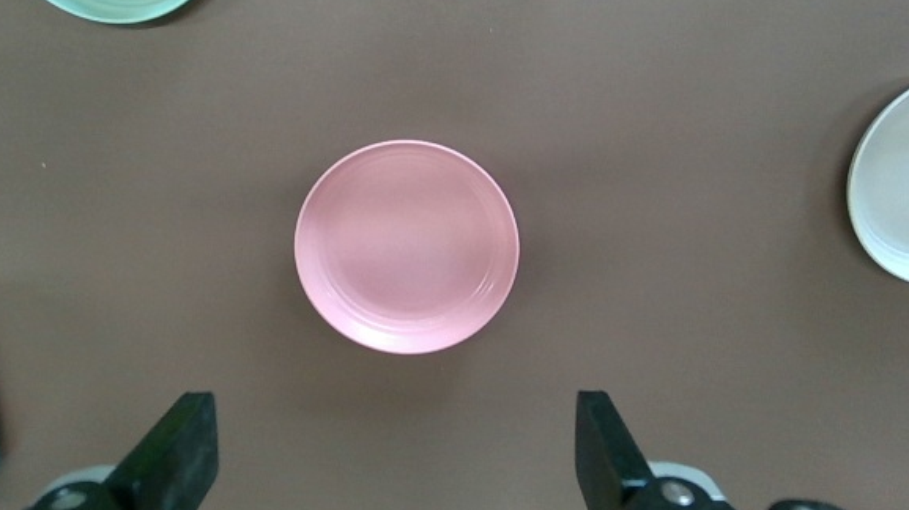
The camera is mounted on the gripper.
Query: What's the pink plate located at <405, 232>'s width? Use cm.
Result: 19.8
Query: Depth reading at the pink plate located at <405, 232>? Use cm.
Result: 55.7
